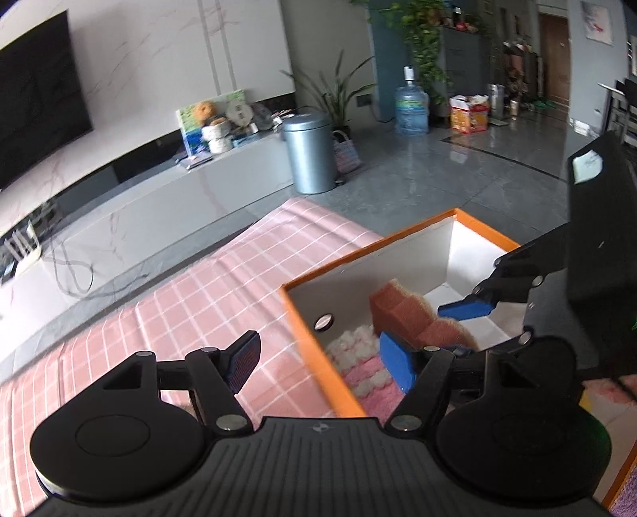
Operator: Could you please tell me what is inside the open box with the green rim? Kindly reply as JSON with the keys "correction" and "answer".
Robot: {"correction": "The rim of the open box is orange, not green.", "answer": "Soft, fuzzy-looking items, including a reddish-brown one and some pink and white ones."}
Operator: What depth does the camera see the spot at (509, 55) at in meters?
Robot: approx. 2.90 meters
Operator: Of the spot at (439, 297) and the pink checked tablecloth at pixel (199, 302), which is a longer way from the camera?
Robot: the pink checked tablecloth at pixel (199, 302)
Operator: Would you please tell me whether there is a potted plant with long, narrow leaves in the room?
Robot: Yes, there is a plant with long, narrow leaves near the wall.
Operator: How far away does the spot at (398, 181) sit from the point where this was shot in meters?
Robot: approx. 1.54 meters
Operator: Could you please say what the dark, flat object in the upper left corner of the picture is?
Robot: A wall-mounted television.
